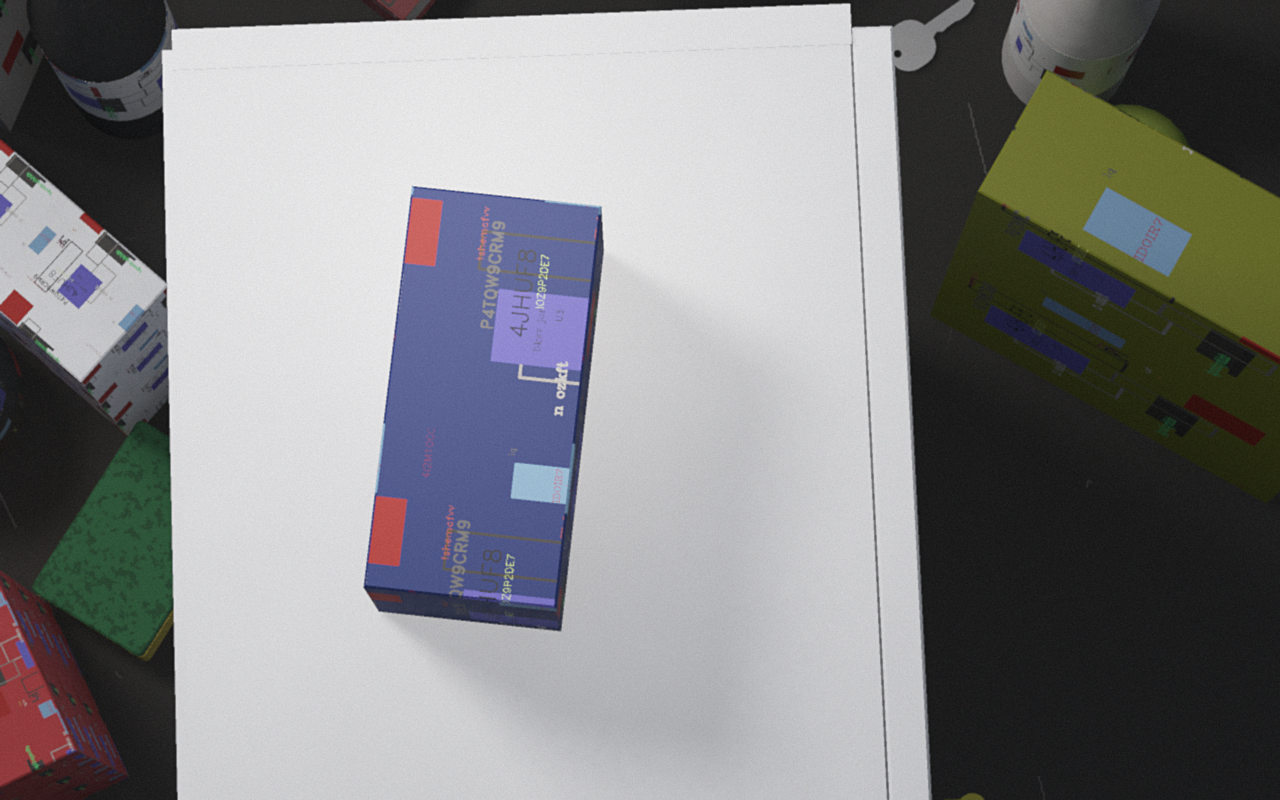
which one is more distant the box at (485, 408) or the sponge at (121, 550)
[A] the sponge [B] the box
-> A
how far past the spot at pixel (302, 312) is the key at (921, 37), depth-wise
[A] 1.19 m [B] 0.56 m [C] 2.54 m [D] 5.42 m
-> B
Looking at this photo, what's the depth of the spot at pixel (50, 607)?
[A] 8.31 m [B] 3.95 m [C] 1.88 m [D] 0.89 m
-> C
